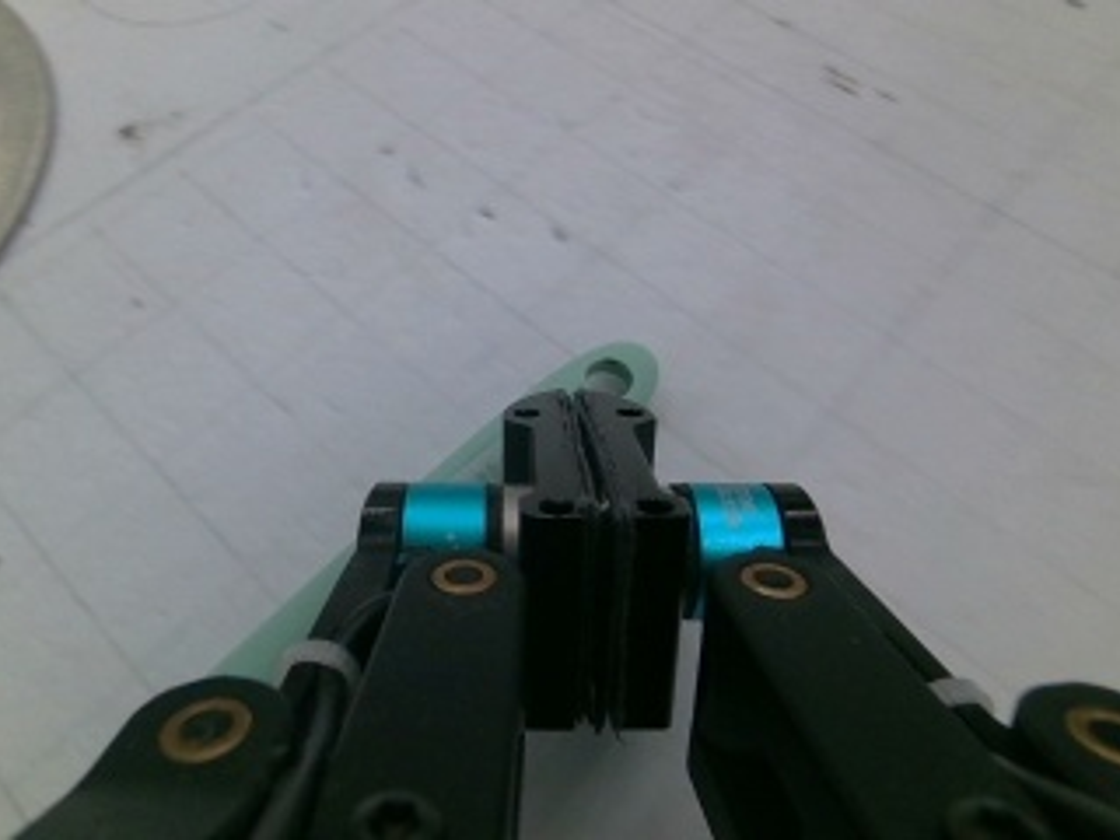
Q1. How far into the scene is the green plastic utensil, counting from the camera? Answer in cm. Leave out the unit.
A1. 12.5

